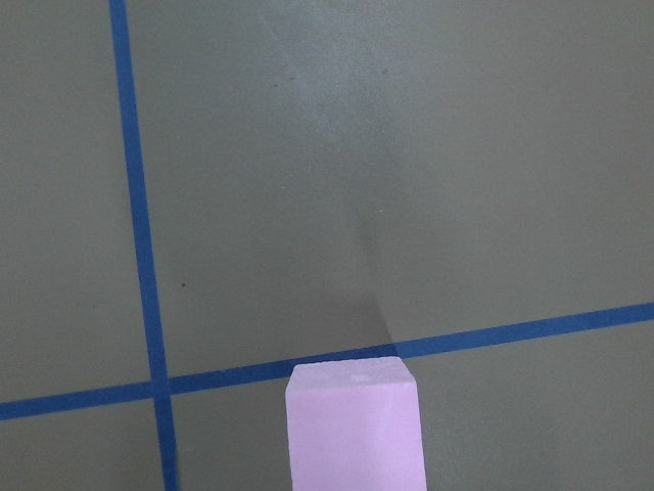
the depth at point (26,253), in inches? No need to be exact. 11
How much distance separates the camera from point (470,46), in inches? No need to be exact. 11
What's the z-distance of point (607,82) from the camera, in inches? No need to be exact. 11
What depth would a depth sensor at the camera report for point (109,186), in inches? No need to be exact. 11
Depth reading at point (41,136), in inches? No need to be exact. 11
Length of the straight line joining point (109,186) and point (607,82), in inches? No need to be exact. 12
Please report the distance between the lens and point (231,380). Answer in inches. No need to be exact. 11
